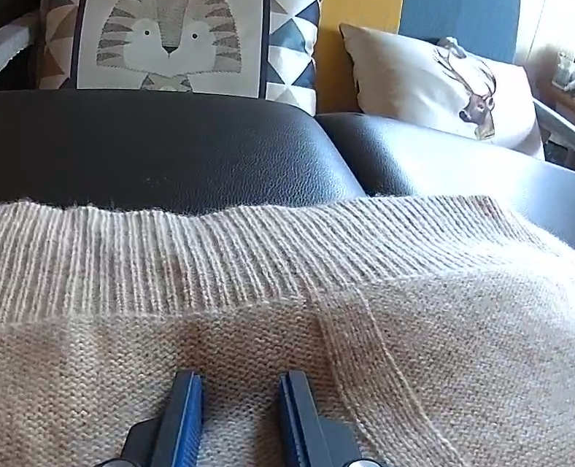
The camera's distance to the beige knit sweater near 95,442 comes out to 9 centimetres.
The camera's distance to the tiger cushion near 176,33 comes out to 69 centimetres.
The camera's distance to the spot at pixel 417,66 comes out to 81 centimetres.
The camera's distance to the spot at pixel 387,368 comes out to 13 centimetres.
